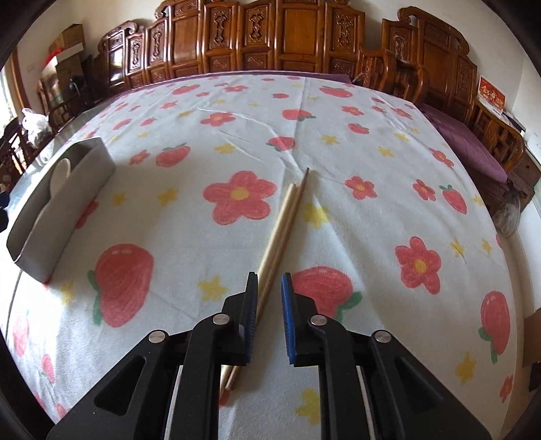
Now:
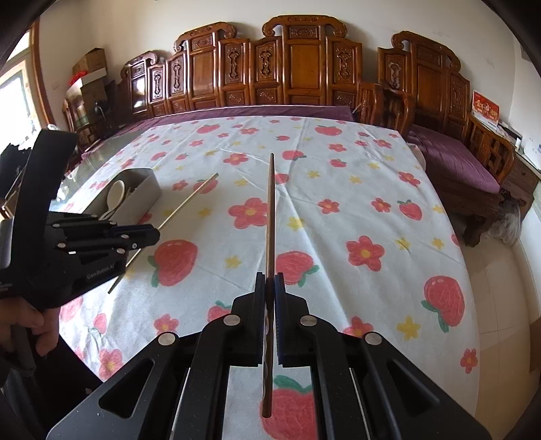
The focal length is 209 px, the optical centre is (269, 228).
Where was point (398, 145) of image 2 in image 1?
[418, 117]
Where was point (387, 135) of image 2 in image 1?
[403, 105]
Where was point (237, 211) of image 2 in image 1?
[217, 193]
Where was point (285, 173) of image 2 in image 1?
[290, 137]
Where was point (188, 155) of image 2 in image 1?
[156, 119]
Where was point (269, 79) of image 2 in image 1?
[259, 43]
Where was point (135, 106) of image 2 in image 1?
[112, 79]
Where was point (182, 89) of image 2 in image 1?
[162, 57]
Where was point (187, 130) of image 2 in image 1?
[161, 93]
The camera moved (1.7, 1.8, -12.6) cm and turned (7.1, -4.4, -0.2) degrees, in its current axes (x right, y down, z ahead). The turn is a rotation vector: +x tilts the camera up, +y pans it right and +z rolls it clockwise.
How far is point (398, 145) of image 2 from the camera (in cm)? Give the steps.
In image 1: (418, 117)
Lens distortion: too large to triangulate
Estimated depth ≈ 47.9 cm
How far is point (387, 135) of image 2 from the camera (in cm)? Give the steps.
In image 1: (403, 105)
Lens distortion: too large to triangulate
Estimated depth ≈ 52.3 cm
